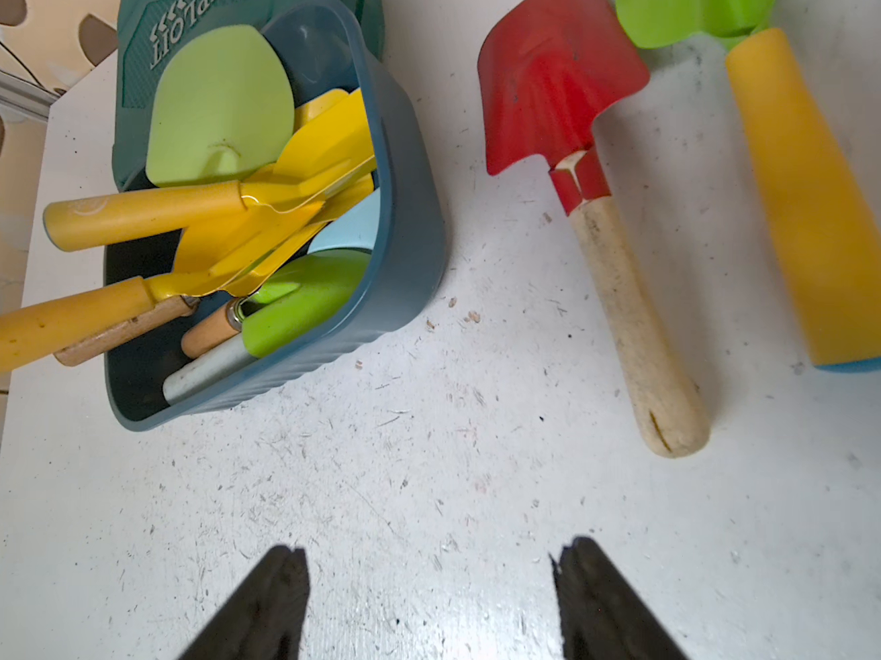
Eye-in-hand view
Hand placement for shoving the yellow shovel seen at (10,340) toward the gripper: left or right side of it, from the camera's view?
left

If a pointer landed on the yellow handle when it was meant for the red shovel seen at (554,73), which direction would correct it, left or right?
left

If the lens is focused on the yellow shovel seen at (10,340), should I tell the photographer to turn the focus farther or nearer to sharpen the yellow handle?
nearer

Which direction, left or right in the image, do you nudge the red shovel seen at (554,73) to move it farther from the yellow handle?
left

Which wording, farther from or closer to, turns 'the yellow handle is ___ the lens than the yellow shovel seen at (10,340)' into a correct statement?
closer to

